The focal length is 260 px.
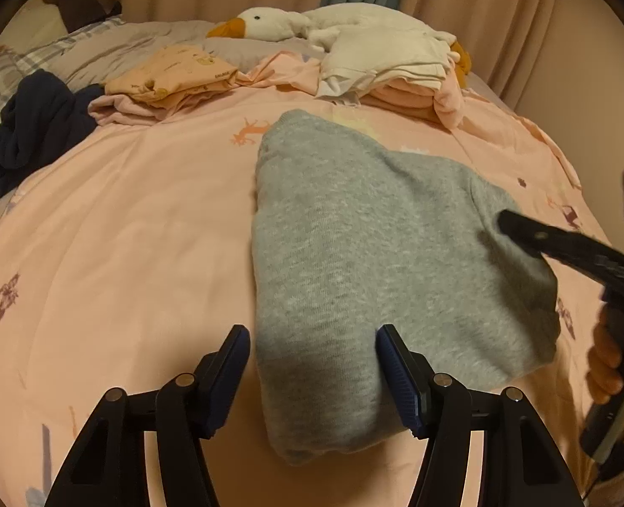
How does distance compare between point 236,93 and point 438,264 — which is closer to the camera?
point 438,264

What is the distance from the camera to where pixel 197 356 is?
133 millimetres

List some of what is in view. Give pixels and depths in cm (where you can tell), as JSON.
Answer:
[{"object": "folded orange garment", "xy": [172, 76], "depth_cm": 26.8}, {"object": "pink bed cover", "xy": [126, 227], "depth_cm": 18.0}, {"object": "navy garment", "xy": [33, 118]}, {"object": "white goose plush", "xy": [269, 23]}]

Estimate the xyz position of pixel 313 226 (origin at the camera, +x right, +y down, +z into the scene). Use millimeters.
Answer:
(1, -14, 136)

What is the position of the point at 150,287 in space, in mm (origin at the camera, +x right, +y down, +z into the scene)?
(-111, 23, 153)

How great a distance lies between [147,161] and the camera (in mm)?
233

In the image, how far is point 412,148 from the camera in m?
0.35

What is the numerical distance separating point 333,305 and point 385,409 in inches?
2.08

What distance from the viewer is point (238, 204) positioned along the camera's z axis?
217 millimetres

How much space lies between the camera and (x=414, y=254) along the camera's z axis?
0.16 meters

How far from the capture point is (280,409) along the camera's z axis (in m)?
0.10

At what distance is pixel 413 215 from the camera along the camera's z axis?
171mm

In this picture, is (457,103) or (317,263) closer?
(317,263)

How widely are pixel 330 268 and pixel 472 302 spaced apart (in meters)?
0.10

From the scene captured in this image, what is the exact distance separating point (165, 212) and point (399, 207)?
188 millimetres

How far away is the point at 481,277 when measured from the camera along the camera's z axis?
0.509 feet

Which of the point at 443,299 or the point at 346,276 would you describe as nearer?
the point at 346,276

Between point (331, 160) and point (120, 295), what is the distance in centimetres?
17.5
